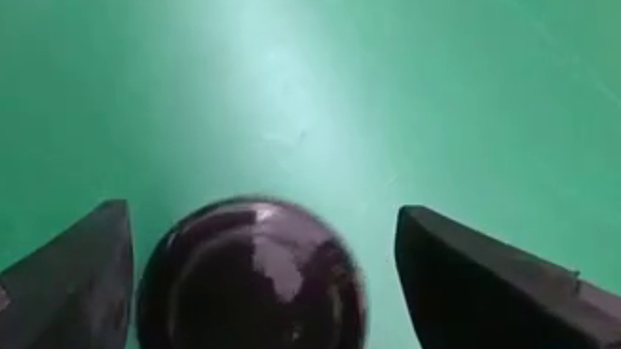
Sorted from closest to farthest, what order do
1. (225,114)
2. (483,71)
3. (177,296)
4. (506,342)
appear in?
(506,342), (177,296), (225,114), (483,71)

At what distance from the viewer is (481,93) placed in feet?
0.807

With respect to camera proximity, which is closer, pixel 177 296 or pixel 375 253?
pixel 177 296

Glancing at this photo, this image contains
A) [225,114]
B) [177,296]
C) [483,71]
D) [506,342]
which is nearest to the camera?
[506,342]

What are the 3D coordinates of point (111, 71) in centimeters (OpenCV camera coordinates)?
(-7.3, -3.8, 21.8)

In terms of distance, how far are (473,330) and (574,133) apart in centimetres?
18.5

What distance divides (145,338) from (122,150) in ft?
0.374

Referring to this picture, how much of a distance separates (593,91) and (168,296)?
201mm

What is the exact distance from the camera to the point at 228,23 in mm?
228

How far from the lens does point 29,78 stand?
212mm

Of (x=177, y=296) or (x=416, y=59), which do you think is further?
(x=416, y=59)

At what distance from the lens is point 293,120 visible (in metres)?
0.231

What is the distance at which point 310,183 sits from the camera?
0.756 ft

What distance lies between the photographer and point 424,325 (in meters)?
0.102

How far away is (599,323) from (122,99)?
7.13 inches

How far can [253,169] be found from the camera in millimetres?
226

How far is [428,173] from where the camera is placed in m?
0.240

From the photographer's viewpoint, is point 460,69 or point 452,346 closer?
point 452,346

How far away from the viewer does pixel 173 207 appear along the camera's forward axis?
0.720ft

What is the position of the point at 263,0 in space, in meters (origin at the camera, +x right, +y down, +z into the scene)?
(-0.018, -0.066, 0.232)

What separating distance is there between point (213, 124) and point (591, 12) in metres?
0.155

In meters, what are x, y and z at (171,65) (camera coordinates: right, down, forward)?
(-0.051, -0.040, 0.223)

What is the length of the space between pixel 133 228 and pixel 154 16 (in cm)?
7.9
